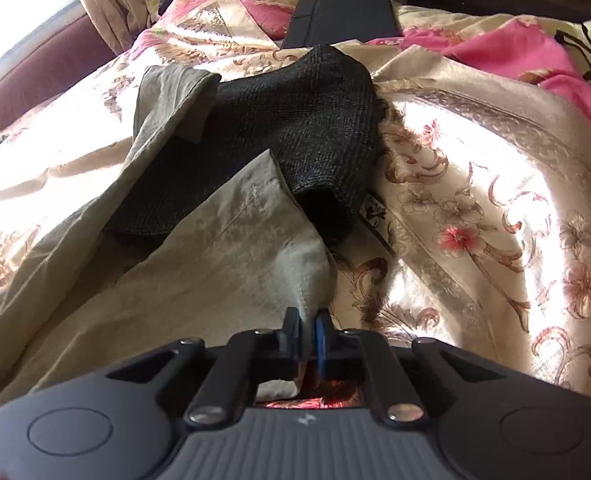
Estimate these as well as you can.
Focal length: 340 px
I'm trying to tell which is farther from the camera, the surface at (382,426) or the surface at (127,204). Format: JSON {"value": "surface at (127,204)"}
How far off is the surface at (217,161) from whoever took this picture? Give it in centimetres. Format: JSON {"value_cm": 25.7}
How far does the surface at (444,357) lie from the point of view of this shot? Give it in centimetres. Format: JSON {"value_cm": 7.7}
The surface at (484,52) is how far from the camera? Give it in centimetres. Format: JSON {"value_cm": 23.9}
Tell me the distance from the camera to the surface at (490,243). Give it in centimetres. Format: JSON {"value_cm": 15.8}
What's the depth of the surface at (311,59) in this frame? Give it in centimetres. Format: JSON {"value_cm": 29.4}
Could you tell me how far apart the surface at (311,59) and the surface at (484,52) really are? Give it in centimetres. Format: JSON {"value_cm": 16.8}
